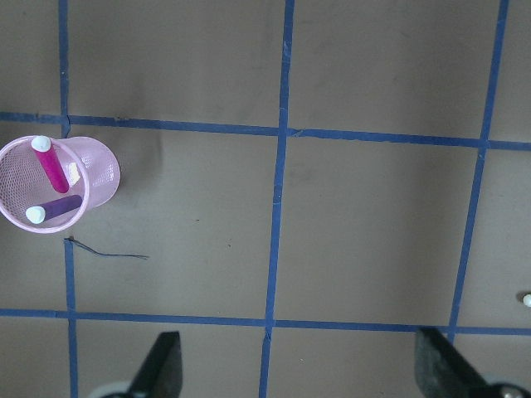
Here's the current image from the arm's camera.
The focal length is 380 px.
Which way is the pink pen near <41, 144>, left or right of the gripper jaws?
[a] left
[b] right
Answer: a
How far do you have to raise or lower the gripper, in its own frame, to point straight at the pink pen near <41, 144>?
[a] down: 3.5 inches
[b] up: 3.5 inches
Answer: b
How far away does the pink pen near <41, 144> sit from the point where this was shot?
[a] 35.6 inches
[b] 12.6 inches
[c] 59.8 inches
[d] 21.2 inches
Answer: b
